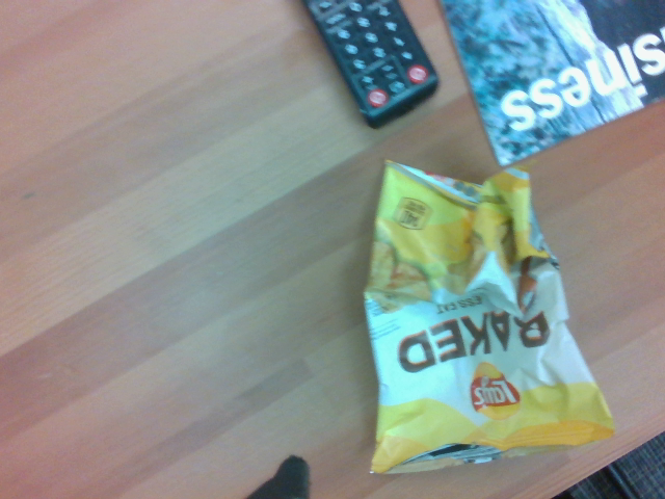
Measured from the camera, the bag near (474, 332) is 32 centimeters away.
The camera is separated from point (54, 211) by 34 centimeters.
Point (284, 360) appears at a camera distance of 35 centimeters.
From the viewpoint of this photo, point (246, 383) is 35 centimeters away.
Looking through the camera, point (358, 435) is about 35 centimeters away.
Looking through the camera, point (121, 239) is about 34 centimeters away.
